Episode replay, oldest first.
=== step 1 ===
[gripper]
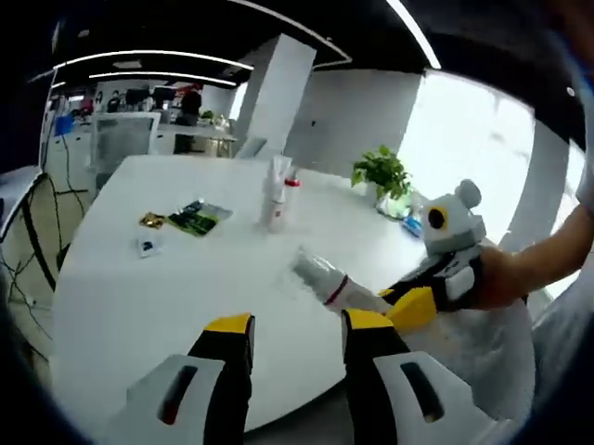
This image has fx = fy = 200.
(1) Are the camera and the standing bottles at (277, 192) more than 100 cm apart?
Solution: no
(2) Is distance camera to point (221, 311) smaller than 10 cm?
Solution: no
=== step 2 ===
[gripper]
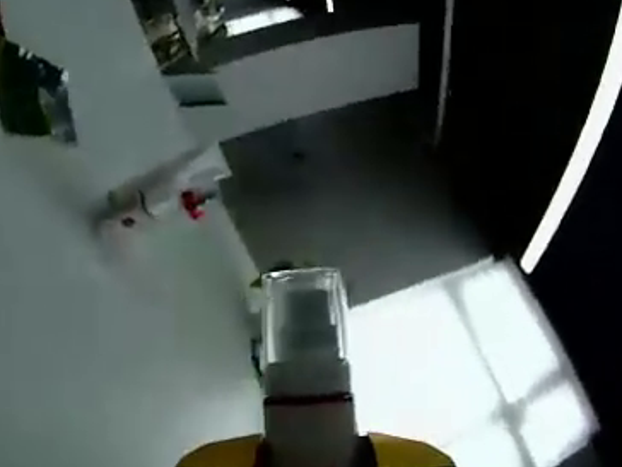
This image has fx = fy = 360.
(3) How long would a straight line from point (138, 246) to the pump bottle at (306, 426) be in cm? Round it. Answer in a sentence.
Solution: The pump bottle at (306, 426) lies at a distance from point (138, 246) of about 51 cm.
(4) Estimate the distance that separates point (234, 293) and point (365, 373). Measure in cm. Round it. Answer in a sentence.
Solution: The distance of point (234, 293) from point (365, 373) is about 163 cm.
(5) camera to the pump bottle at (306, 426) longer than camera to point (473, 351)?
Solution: no
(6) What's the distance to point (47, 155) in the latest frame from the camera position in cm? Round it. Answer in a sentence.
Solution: Point (47, 155) in the latest frame has a depth from the camera of 33 cm.
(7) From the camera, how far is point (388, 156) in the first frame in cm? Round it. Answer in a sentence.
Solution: The camera's distance to point (388, 156) in the first frame comes out to 110 cm.
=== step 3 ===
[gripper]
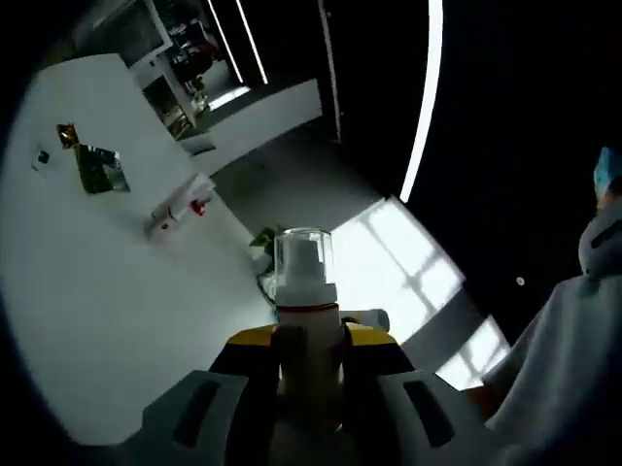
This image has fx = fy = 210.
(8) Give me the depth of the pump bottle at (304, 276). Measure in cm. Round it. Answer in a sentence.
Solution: The range from the camera to the pump bottle at (304, 276) is 10 cm.
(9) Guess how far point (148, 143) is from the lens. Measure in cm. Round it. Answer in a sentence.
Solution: From the viewpoint of this photo, point (148, 143) is 49 cm away.
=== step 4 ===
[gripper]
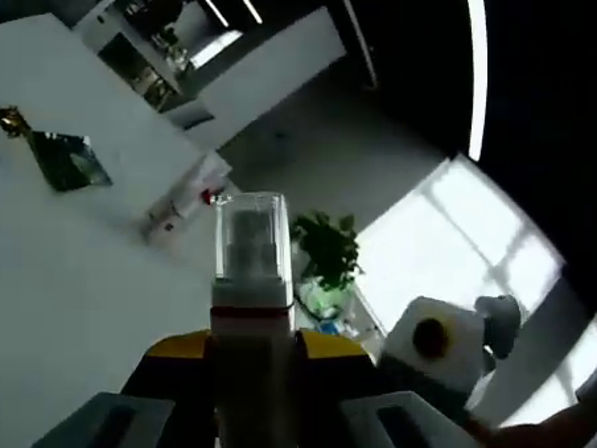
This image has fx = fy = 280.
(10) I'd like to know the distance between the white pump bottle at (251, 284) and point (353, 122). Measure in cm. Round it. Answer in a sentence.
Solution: The white pump bottle at (251, 284) and point (353, 122) sit about 349 cm from each other.
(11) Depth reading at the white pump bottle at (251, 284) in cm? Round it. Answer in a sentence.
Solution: The camera's distance to the white pump bottle at (251, 284) comes out to 10 cm.
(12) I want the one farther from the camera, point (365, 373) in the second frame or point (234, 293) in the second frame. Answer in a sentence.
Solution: Between point (234, 293) in the second frame and point (365, 373) in the second frame, the one that lies farther from the camera is point (365, 373) in the second frame.
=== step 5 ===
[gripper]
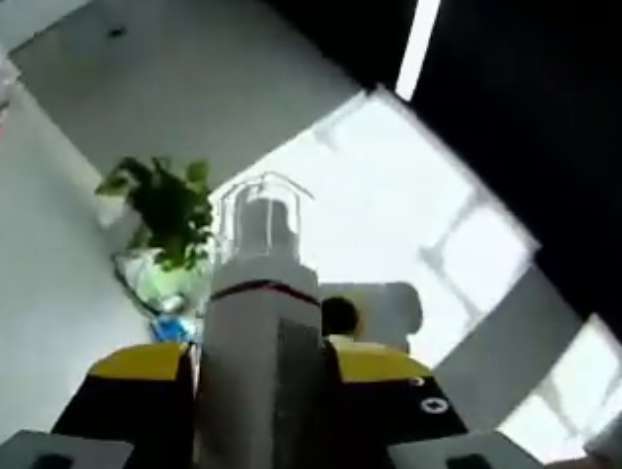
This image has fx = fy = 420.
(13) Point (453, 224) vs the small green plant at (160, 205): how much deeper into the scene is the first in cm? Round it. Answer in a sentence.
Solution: Subtracting the depth of the small green plant at (160, 205) from that of point (453, 224) gives 164 cm.
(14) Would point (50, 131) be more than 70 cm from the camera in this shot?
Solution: yes
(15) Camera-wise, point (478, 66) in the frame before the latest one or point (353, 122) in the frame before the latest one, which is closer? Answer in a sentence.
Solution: Of point (478, 66) in the frame before the latest one and point (353, 122) in the frame before the latest one, nearest the camera position is point (478, 66) in the frame before the latest one.
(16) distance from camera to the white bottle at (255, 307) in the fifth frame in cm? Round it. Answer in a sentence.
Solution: The white bottle at (255, 307) in the fifth frame sits 11 cm from the camera.
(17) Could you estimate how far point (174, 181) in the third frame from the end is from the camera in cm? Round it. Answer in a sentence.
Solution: The range from the camera to point (174, 181) in the third frame from the end is 62 cm.
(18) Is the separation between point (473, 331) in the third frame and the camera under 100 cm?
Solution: no
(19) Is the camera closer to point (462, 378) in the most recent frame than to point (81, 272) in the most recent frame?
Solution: no
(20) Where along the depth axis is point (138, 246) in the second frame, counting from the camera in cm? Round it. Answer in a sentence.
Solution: Measured from the camera, point (138, 246) in the second frame is 52 cm away.
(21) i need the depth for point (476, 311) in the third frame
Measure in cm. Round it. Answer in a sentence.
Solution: From where the picture was taken, point (476, 311) in the third frame is about 205 cm away.
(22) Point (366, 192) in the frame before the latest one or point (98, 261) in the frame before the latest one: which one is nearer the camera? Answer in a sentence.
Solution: Comparing point (366, 192) in the frame before the latest one and point (98, 261) in the frame before the latest one, the smaller distance from the camera belongs to point (98, 261) in the frame before the latest one.
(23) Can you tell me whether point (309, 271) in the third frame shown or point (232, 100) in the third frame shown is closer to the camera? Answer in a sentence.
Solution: From the camera's viewpoint, the closer of point (309, 271) in the third frame shown and point (232, 100) in the third frame shown is point (309, 271) in the third frame shown.
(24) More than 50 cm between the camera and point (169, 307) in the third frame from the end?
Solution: no
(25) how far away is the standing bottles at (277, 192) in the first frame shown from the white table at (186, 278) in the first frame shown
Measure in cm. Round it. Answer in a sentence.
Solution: In the real scene, the white table at (186, 278) in the first frame shown and the standing bottles at (277, 192) in the first frame shown are separated by 29 cm, point to point.
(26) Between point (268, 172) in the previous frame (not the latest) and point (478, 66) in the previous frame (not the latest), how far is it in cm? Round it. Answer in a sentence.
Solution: A string stretched from point (478, 66) in the previous frame (not the latest) to point (268, 172) in the previous frame (not the latest) would measure 254 cm.
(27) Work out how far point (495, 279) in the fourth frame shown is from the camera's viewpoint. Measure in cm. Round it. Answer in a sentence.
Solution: Point (495, 279) in the fourth frame shown lies at roughly 206 cm from the camera.
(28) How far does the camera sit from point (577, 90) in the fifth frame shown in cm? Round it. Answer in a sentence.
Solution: Point (577, 90) in the fifth frame shown lies at roughly 203 cm from the camera.
